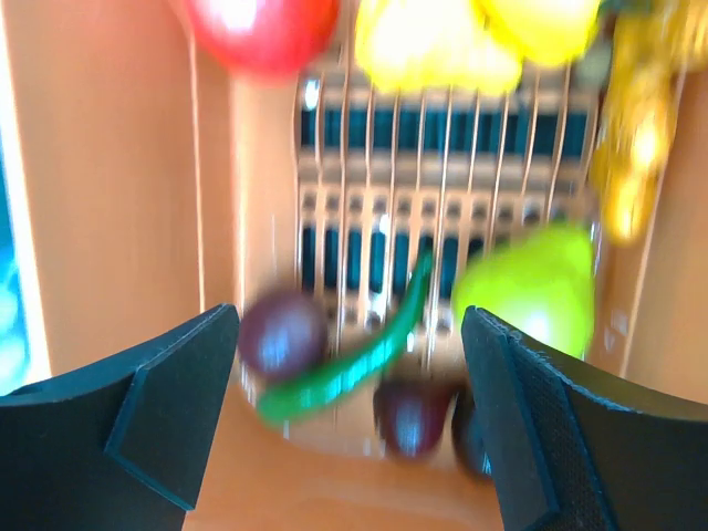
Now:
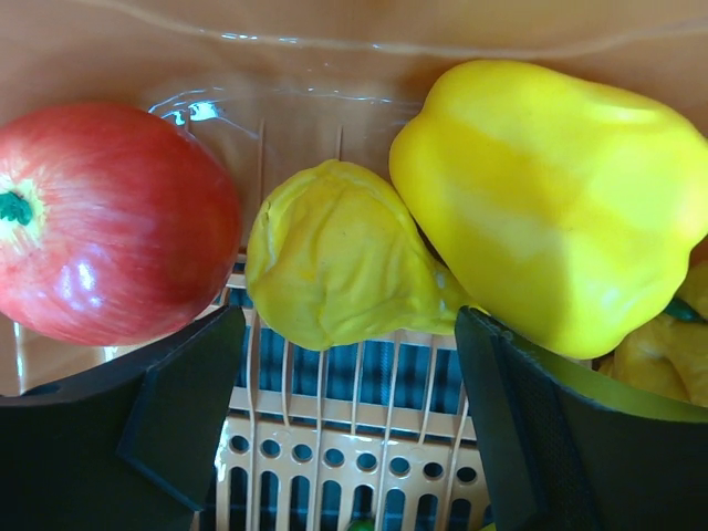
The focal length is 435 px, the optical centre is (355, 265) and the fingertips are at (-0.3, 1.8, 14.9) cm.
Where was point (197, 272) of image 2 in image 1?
[326, 17]
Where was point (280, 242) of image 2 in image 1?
out of view
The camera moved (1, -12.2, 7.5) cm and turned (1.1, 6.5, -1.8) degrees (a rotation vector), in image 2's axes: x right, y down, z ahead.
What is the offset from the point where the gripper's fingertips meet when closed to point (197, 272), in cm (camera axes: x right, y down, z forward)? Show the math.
In image 1: (326, 17)
Lens distortion: small
Without the rotation = (326, 17) rotated by (-1.1, -6.5, 1.8) degrees = (284, 23)
Shift in y = 23 − 272 = -249 px
Pixels from centre = 23 − 265 = -242 px
Depth = (focal length × move down − pixels from centre × move ahead) ÷ shift = (435 × (-12.2) − (-242) × 7.5) ÷ (-249) = (-5307 − (-1815)) ÷ (-249) = -3492 ÷ (-249) = 14.0 cm
Right of the camera = (x − centre x) × depth ÷ focal length = (197 − 355) × 14.0 ÷ 435 = -5.1 cm
Down from the camera = (y − centre y) × depth ÷ focal length = (272 − 265) × 14.0 ÷ 435 = 0.2 cm
Offset = (right, down, depth) − fingertips = (-5.1, 0.2, 14.0) − (-0.3, 1.8, 14.9) = (-4.8, -1.6, -0.9) cm
Would the fingertips close on that exact spot? maybe
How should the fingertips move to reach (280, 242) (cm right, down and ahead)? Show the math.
In image 1: out of view, so can't triangulate
Estimated depth ≈ 13.8 cm
Right of the camera = (x − centre x) × depth ÷ focal length = (280 − 355) × 13.8 ÷ 435 = -2.4 cm
Down from the camera = (y − centre y) × depth ÷ focal length = (242 − 265) × 13.8 ÷ 435 = -0.7 cm
Offset = (right, down, depth) − fingertips = (-2.4, -0.7, 13.8) − (-0.3, 1.8, 14.9) = (-2.1, -2.5, -1.1) cm
Would the fingertips close on that exact spot? no
